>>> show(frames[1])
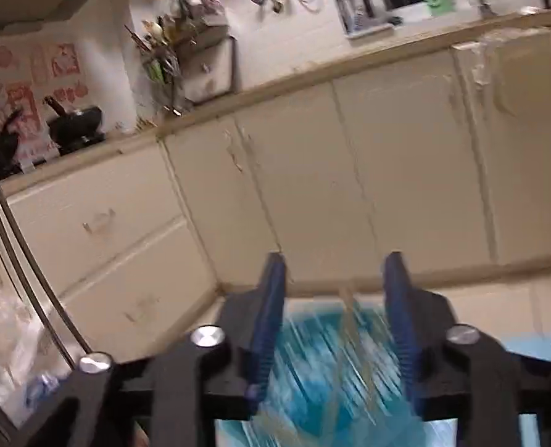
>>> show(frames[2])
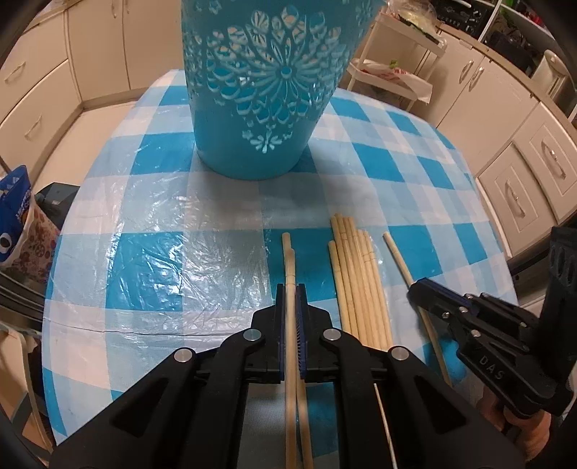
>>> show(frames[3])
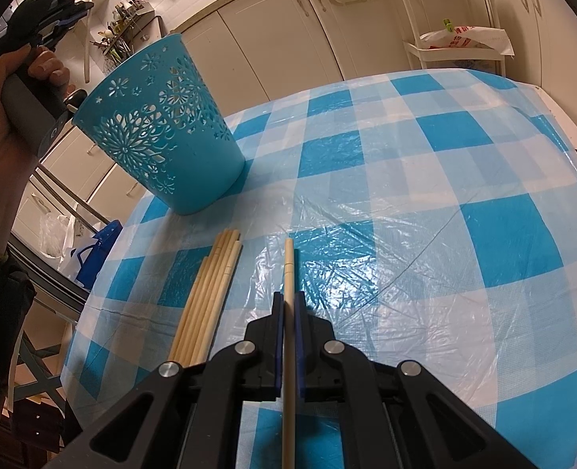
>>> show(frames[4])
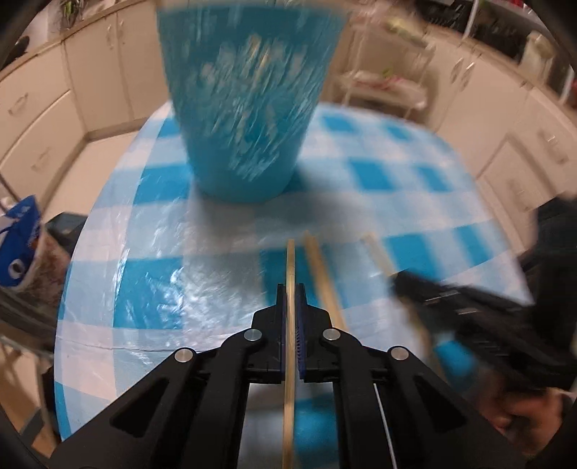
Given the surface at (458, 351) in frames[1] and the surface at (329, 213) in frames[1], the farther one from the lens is the surface at (329, 213) in frames[1].
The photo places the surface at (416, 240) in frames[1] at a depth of 115 cm.
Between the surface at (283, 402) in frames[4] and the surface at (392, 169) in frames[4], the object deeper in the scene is the surface at (392, 169) in frames[4].
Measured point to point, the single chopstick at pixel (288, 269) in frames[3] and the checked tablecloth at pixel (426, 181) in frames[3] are 11 cm apart.
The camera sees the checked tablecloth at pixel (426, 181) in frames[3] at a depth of 14 cm.
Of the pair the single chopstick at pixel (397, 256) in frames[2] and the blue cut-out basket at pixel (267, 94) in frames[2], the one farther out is the single chopstick.
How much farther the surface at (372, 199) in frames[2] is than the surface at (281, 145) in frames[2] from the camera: 5 cm.
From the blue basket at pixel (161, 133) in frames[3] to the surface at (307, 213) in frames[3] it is 14 cm.
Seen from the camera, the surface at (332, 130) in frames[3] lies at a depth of 23 cm.
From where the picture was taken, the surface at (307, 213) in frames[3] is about 17 cm away.
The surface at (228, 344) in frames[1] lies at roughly 8 cm from the camera.
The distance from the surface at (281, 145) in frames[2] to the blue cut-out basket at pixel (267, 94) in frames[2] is 5 cm.
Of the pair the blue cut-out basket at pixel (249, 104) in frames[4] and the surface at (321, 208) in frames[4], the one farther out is the surface at (321, 208) in frames[4].
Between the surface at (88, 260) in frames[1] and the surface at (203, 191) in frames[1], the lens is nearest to the surface at (88, 260) in frames[1].
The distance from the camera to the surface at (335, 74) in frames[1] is 104 cm.
